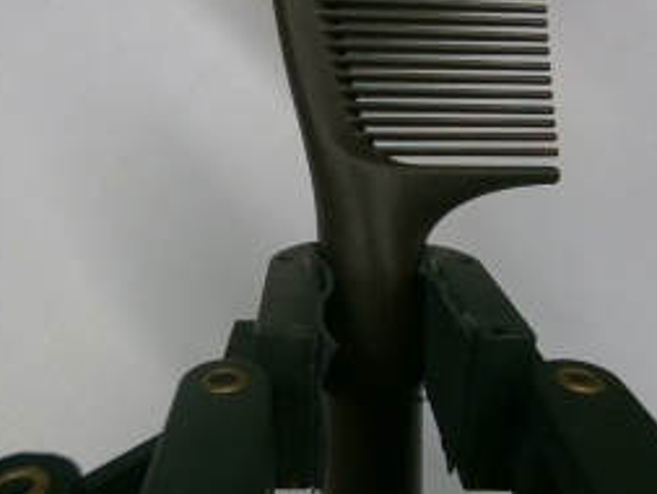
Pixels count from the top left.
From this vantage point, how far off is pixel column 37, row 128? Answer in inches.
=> Pixel column 37, row 128 sits 8.2 in from the camera.
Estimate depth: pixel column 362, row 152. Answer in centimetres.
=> The range from the camera to pixel column 362, row 152 is 8.9 cm.
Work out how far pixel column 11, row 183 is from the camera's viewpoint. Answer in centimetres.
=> Along the camera's viewing axis, pixel column 11, row 183 is 19.8 cm out.
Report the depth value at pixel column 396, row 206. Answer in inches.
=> Relative to the camera, pixel column 396, row 206 sits at a depth of 3.5 in.
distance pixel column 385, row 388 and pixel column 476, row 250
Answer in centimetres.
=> The vector from pixel column 385, row 388 to pixel column 476, row 250 has a length of 12.0 cm.
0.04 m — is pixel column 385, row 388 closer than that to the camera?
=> no
